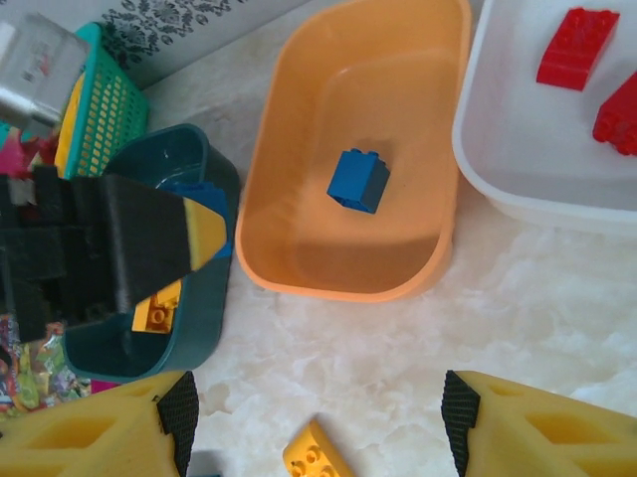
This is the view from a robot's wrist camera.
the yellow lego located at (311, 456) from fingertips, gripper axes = left: 1 centimeter; down: 18 centimeters; forward: 11 centimeters
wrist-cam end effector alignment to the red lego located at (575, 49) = right: 18 centimeters; up: 8 centimeters
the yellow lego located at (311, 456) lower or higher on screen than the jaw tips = lower
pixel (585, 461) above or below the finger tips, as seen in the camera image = below
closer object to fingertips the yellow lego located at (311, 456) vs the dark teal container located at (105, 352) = the yellow lego
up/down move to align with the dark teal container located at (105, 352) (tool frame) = down: 20 centimeters
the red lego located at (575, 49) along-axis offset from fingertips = 23 centimeters
